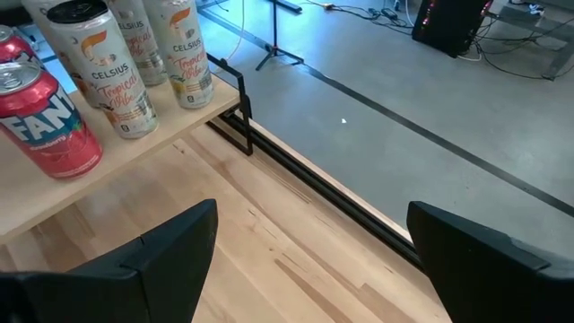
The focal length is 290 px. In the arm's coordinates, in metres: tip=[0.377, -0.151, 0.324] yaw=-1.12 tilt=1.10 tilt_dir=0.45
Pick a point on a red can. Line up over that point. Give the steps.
Red can: at (47, 113)
Spot straight below the gripper: below the picture
Error right in the picture ~ -0.246 m
Error up in the picture ~ 0.158 m
Picture right, in the arm's axes = (cos(yaw), sin(yaw)) = (cos(-1.12), sin(-1.12)) = (0.436, -0.900)
Picture up, in the arm's axes = (-sin(yaw), cos(yaw)) = (0.900, 0.436)
Move = error right * picture right + error up * picture up = -0.246 * (0.436, -0.900) + 0.158 * (0.900, 0.436) = (0.035, 0.290) m
New position = tip + move = (0.377, -0.151) + (0.035, 0.290) = (0.412, 0.139) m
Length of the move = sqrt(0.035**2 + 0.290**2) = 0.292 m
Lined up to begin with (within 0.02 m)? 0.292 >= 0.02, so no
